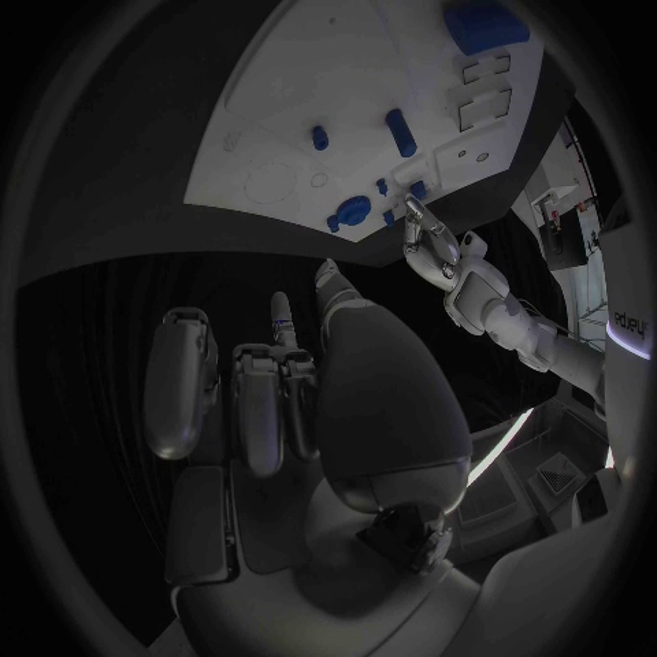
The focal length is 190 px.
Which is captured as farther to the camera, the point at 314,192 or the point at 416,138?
the point at 314,192

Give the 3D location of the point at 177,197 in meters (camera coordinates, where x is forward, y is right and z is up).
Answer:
(0.148, -0.166, 0.118)

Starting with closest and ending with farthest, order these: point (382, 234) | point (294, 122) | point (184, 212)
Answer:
point (294, 122) < point (184, 212) < point (382, 234)

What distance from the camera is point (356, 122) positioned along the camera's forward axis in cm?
12.4

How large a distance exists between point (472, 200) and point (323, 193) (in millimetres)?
400

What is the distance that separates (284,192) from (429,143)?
0.650 feet

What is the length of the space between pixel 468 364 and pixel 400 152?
1122mm

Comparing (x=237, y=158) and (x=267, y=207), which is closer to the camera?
(x=237, y=158)

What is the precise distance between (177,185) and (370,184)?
254 mm

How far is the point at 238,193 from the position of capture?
0.18m

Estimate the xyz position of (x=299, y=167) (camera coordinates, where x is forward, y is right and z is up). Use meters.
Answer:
(0.178, -0.028, 0.146)

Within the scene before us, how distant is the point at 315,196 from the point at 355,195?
68 millimetres

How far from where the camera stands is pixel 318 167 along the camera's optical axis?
0.19m

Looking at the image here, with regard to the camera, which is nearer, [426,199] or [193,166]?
[193,166]

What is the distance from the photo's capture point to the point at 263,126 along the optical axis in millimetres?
110

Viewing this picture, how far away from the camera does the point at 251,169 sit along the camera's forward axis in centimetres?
15.7

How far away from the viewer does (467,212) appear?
400mm

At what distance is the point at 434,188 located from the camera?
0.27 m

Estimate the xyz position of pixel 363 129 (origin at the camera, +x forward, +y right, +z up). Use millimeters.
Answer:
(133, 37, 150)

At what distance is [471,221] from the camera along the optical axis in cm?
47.0

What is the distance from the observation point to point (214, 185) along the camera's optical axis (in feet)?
0.51

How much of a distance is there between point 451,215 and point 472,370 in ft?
2.79

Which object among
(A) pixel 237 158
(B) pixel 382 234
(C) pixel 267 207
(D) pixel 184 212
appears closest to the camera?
(A) pixel 237 158
